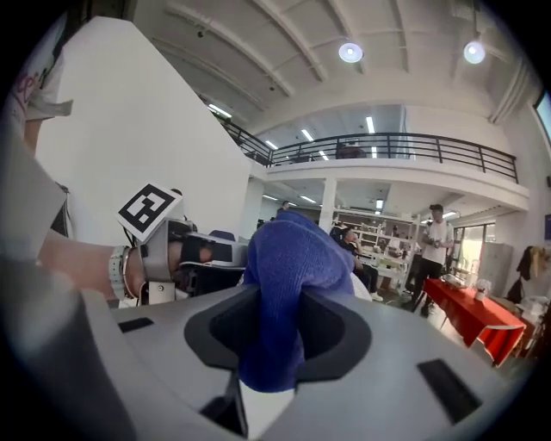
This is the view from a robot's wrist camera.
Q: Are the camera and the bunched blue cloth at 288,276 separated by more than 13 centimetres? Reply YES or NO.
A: NO
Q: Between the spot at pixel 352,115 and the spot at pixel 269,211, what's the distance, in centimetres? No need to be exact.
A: As the crow flies, the spot at pixel 352,115 to the spot at pixel 269,211 is 615 centimetres.
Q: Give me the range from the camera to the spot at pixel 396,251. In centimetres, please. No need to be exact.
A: Seen from the camera, the spot at pixel 396,251 lies at a depth of 216 centimetres.
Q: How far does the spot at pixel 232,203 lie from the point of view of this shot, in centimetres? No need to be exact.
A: Relative to the camera, the spot at pixel 232,203 sits at a depth of 216 centimetres.
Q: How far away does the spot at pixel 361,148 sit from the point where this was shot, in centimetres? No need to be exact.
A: The spot at pixel 361,148 sits 289 centimetres from the camera.
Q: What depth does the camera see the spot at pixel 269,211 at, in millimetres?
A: In this image, the depth of the spot at pixel 269,211 is roughly 7524 millimetres.
